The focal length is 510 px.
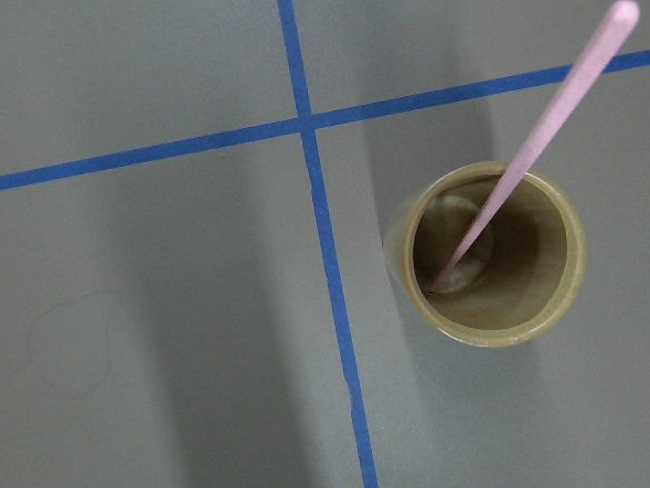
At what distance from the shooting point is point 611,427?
1.166 feet

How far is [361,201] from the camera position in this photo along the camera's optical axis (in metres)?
0.355

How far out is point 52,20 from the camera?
1.177 ft

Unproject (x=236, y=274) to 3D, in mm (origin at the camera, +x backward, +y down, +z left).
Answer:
(-363, 22, 63)

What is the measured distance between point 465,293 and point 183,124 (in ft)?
0.737

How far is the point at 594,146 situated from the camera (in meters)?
0.345

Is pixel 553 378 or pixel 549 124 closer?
pixel 549 124

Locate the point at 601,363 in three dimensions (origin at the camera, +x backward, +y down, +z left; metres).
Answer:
(-0.353, 0.083, -0.193)

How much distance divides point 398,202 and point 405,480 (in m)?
0.199

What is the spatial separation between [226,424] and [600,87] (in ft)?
1.150

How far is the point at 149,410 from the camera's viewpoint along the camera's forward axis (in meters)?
0.373

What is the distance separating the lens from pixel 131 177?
0.363 metres

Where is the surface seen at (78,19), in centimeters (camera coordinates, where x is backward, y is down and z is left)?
(-35.8, -15.7, 17.2)

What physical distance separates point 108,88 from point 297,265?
0.596 feet

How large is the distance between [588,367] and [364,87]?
0.249m

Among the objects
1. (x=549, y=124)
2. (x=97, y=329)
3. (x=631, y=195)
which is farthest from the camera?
(x=97, y=329)

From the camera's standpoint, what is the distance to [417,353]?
360 millimetres

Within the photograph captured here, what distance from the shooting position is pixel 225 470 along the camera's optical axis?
37.3 cm

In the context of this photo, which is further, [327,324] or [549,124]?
[327,324]

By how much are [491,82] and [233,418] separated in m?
0.298

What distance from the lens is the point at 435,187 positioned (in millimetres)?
224

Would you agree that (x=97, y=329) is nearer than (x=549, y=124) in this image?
No

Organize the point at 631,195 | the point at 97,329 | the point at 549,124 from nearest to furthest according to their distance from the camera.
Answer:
the point at 549,124
the point at 631,195
the point at 97,329
